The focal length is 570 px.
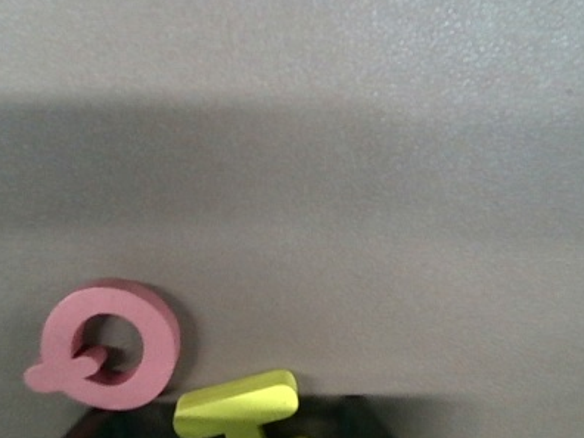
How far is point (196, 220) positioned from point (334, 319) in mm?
42

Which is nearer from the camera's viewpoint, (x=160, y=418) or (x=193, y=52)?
(x=193, y=52)

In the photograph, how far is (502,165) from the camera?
0.14 m

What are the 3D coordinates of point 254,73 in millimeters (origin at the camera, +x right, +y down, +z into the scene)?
(-9, -33, 130)

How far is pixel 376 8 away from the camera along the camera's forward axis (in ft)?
0.42

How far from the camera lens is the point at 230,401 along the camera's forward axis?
5.44 inches

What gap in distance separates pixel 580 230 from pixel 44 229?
13.0 cm

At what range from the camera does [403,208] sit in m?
0.14

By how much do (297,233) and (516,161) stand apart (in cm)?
5.5

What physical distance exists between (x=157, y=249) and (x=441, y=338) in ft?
0.24

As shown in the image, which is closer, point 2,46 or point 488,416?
point 2,46

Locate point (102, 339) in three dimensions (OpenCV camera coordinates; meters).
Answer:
(-0.048, 0.031, 0.144)

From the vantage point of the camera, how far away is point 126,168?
134mm

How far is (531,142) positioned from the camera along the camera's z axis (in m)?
0.14

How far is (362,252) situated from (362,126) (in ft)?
0.10

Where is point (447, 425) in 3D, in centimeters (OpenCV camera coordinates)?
(4.0, 5.4, 15.1)

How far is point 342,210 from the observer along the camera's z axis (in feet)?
0.45

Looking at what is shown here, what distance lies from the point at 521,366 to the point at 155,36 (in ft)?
0.40

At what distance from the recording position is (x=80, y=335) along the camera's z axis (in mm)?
141

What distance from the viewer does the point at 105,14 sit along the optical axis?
126mm

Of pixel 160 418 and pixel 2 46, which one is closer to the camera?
pixel 2 46
